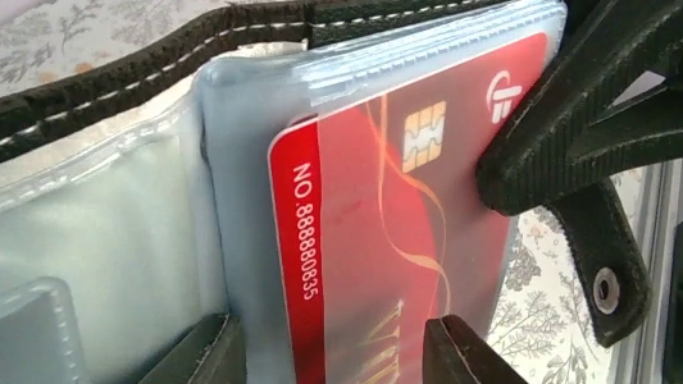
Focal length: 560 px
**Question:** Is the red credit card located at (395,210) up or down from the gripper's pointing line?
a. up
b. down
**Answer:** a

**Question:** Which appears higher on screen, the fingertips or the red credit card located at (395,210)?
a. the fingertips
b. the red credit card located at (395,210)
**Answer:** b

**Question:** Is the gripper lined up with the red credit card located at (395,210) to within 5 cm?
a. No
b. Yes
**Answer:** b

